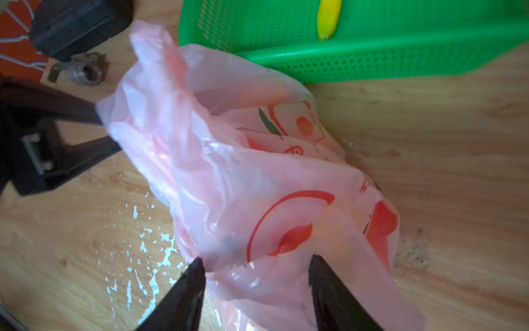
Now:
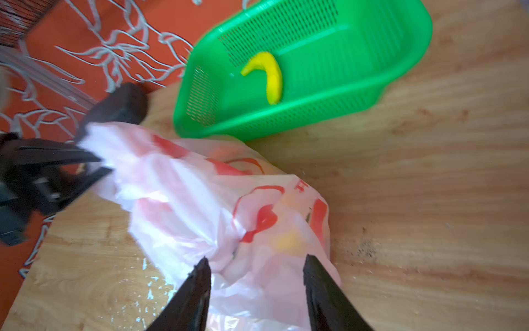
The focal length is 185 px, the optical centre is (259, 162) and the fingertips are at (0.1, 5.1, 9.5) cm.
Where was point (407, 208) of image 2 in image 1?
[483, 217]
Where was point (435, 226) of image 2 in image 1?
[515, 245]
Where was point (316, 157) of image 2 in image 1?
[371, 127]
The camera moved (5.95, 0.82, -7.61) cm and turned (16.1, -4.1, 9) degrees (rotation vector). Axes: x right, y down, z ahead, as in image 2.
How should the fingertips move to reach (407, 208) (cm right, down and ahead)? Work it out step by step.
In image 1: (483, 217)
Lens distortion: small
Without the rotation = (483, 217) rotated by (-16.1, 4.1, -9) degrees = (560, 242)
Shift in x = 560 - 407 = 153 px
Pixels from centre = 560 - 259 = 301 px
Depth = (focal length * move right - pixels from centre * move ahead) / shift = (185 * 5.95 - 301 * (-7.61)) / 153 = (1100.75 - (-2290.61)) / 153 = 3391.36 / 153 = 22.2 cm
Right of the camera ~ 17.8 cm
Down from the camera ~ 5.2 cm
Offset = (right, down, depth) - fingertips = (17.8, 5.2, 22.2) - (0.1, 5.1, 9.5) = (17.7, 0.1, 12.7) cm
If I closed now, would that point be between the fingertips? no
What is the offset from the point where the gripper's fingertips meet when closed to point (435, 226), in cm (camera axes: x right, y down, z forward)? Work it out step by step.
In image 1: (515, 245)
Lens distortion: small
Without the rotation = (515, 245) rotated by (-16.1, 4.1, -9) degrees = (627, 275)
Shift in x = 627 - 435 = 192 px
Pixels from centre = 627 - 259 = 368 px
Depth = (focal length * move right - pixels from centre * move ahead) / shift = (185 * 5.95 - 368 * (-7.61)) / 192 = (1100.75 - (-2800.48)) / 192 = 3901.23 / 192 = 20.3 cm
Right of the camera ~ 19.4 cm
Down from the camera ~ 6.6 cm
Offset = (right, down, depth) - fingertips = (19.4, 6.6, 20.3) - (0.1, 5.1, 9.5) = (19.3, 1.5, 10.8) cm
If I closed now, would that point be between the fingertips? no
